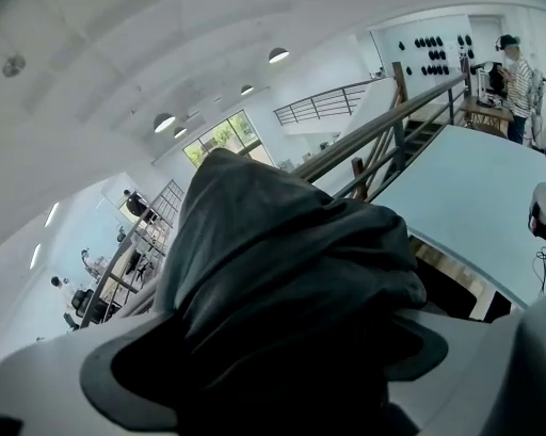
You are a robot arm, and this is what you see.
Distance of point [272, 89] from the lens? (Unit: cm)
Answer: 623.5
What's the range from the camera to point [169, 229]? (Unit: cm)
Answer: 376.8
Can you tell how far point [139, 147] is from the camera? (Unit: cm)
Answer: 463.0
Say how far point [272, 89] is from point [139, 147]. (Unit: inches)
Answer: 232.7
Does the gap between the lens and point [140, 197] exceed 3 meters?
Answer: yes
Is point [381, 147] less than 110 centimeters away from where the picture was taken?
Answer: no
